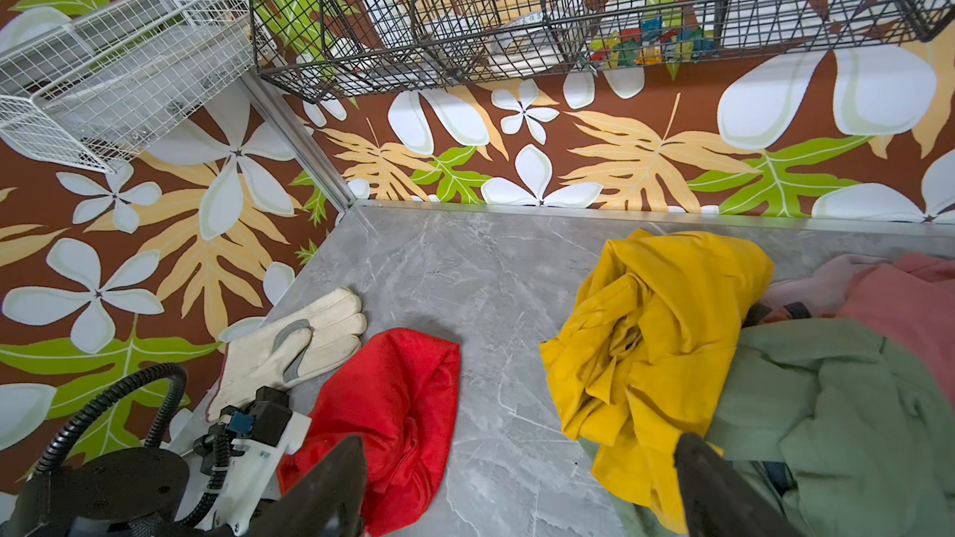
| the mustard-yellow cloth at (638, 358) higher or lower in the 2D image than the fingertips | Higher |
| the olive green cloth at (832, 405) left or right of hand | Right |
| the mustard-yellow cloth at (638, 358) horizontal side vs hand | Right |
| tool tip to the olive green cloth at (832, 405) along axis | 12 cm |
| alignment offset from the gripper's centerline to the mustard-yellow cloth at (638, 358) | Right: 11 cm / down: 14 cm |
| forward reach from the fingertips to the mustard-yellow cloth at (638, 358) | 18 cm |
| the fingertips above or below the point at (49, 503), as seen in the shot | Above |
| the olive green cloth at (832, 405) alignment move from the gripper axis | Right: 22 cm / down: 12 cm |
